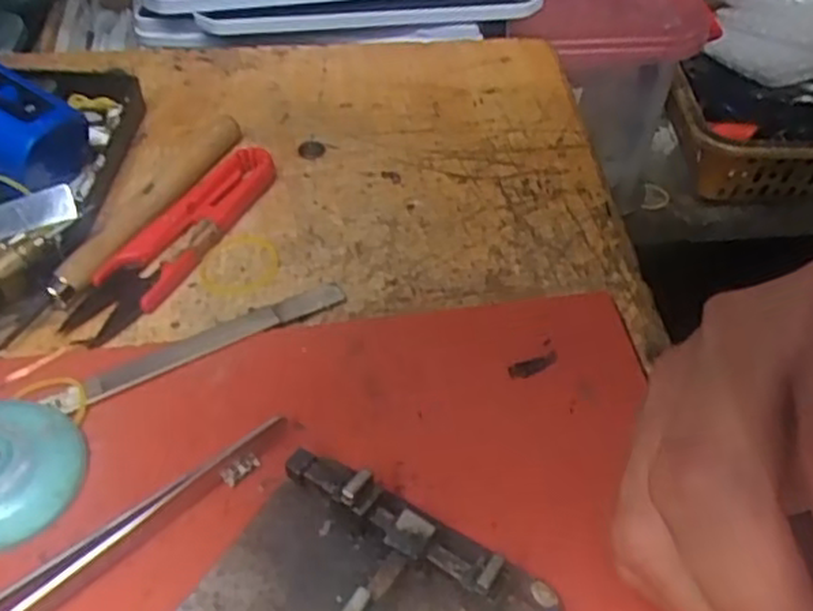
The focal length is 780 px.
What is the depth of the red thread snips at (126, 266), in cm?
27.6
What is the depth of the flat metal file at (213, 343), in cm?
25.0
